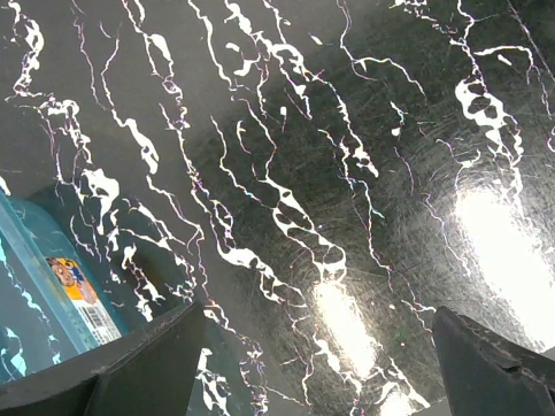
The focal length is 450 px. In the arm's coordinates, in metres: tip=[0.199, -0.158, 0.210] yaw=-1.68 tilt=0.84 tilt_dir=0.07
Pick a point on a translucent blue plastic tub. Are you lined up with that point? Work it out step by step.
Translucent blue plastic tub: pixel (30, 310)
Spot straight below the gripper: (370, 272)
Error right in the picture ≈ -0.315 m
Error up in the picture ≈ -0.045 m
Picture right, in the arm's axes = (cos(yaw), sin(yaw)) = (cos(-1.68), sin(-1.68)) = (-0.109, -0.994)
Picture up, in the arm's axes = (-sin(yaw), cos(yaw)) = (0.994, -0.109)
Move = error right × picture right + error up × picture up = -0.315 × (-0.109, -0.994) + (-0.045) × (0.994, -0.109) = (-0.010, 0.318) m
Target = tip + move = (0.199, -0.158) + (-0.010, 0.318) = (0.189, 0.160) m
Distance to move = √((-0.010)² + 0.318²) = 0.318 m
Lined up (within 0.02 m)? 0.318 ≥ 0.02, so no
